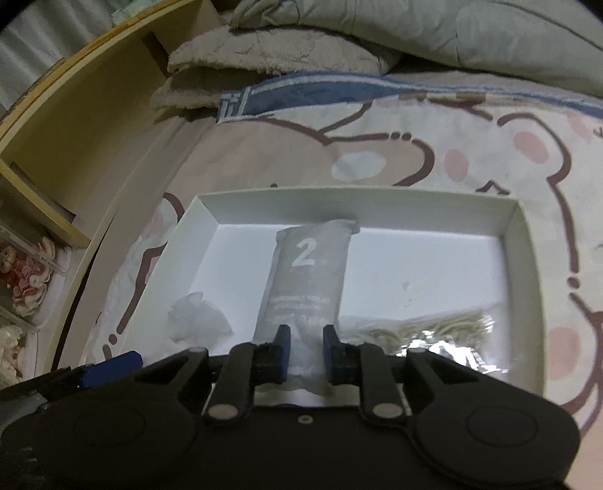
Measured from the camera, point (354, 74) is 37 cm away.
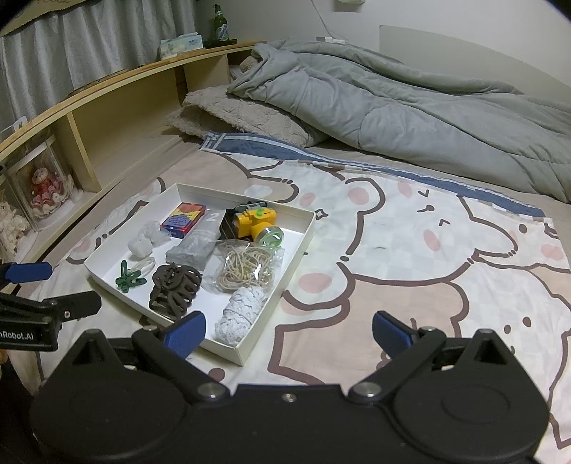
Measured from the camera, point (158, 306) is 32 cm away.
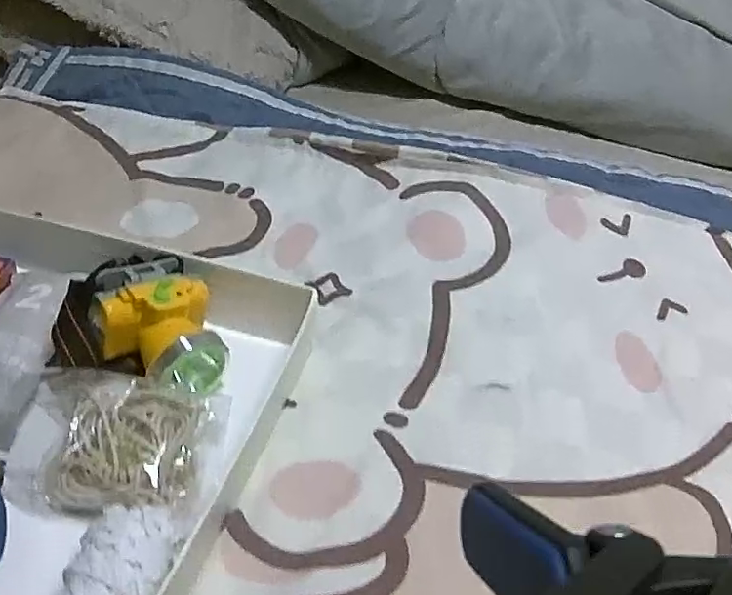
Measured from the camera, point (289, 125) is 66 cm away.
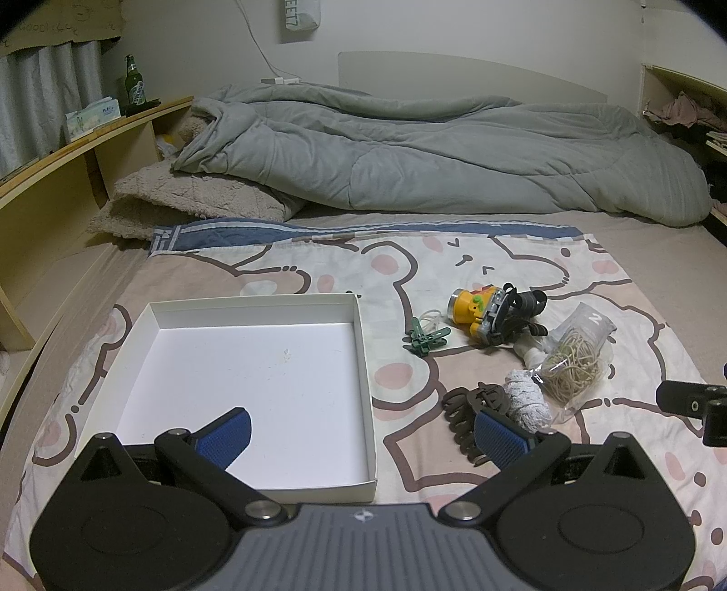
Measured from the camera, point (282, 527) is 6 cm away.
